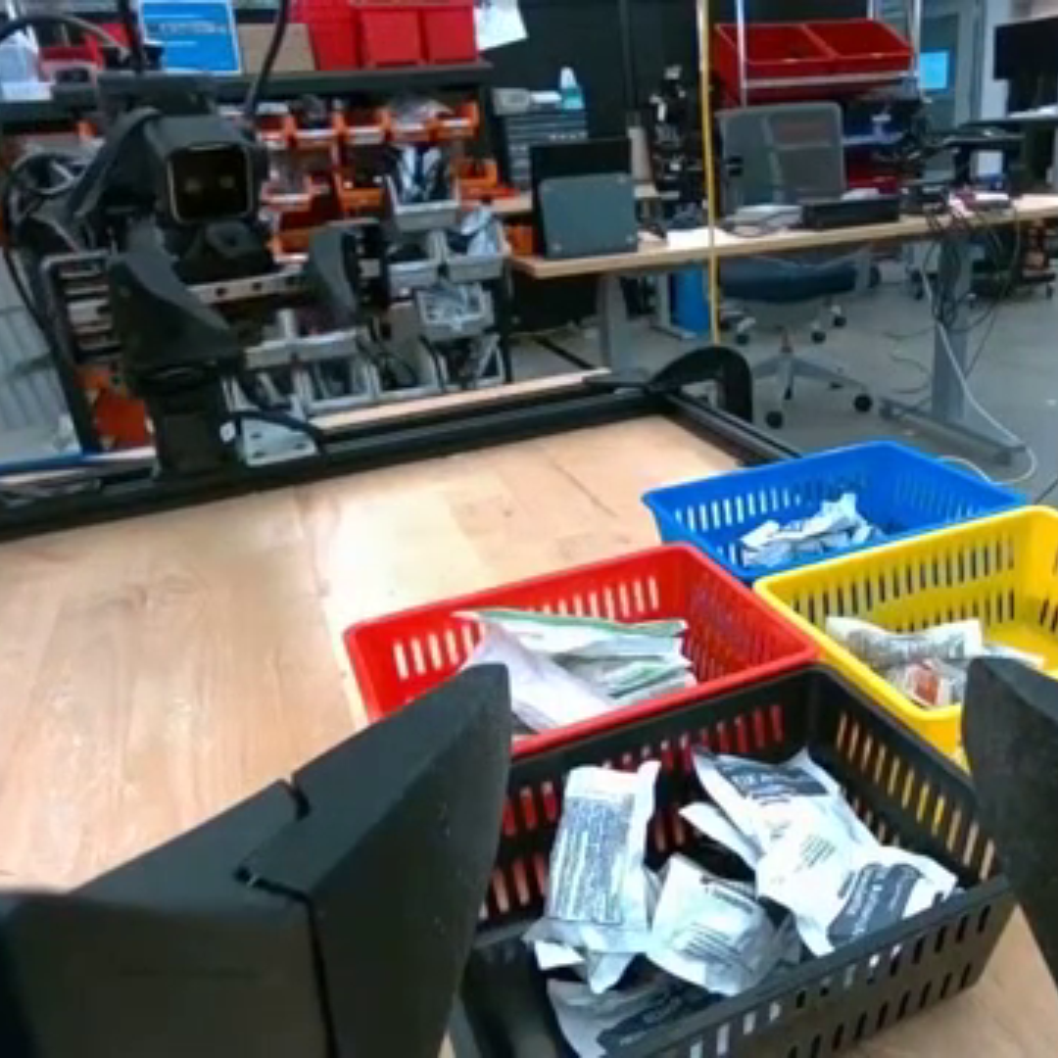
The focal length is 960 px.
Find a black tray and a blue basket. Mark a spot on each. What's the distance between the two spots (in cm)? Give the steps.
Black tray: pixel (850, 994), depth ≈ 24.0 cm
Blue basket: pixel (915, 495), depth ≈ 50.3 cm
Difference in the image plane ≈ 16.6 cm
Depth difference = 50.3 − 24.0 = 26.3 cm
Straight-line distance = √(difference in the image plane² + depth difference²) = √(16.6² + 26.3²) = 31.1 cm
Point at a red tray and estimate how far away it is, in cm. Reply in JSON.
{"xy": [653, 586], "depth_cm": 42.1}
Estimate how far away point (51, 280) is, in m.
0.472
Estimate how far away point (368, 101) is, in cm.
216.2
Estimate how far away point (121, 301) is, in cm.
48.3
